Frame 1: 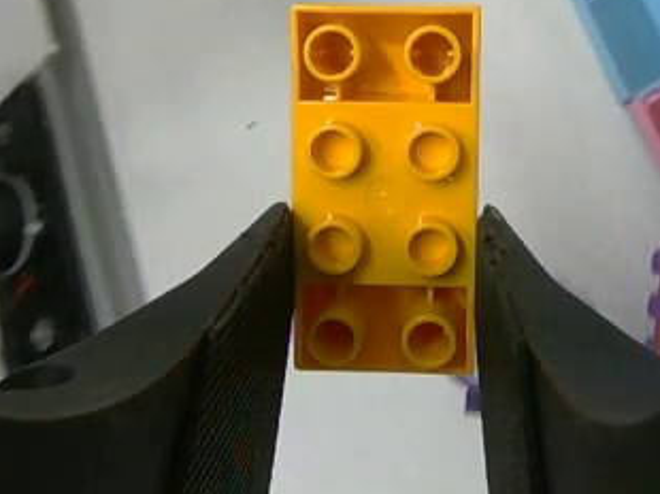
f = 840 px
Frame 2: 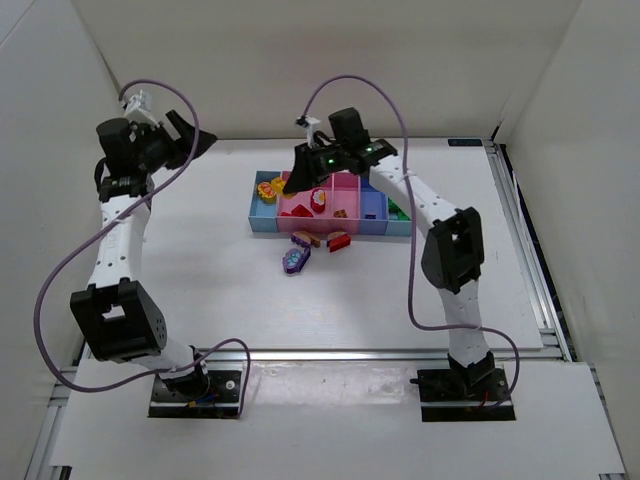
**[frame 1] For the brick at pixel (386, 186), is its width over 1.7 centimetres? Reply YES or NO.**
YES

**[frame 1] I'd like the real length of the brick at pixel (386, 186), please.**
6.2 centimetres

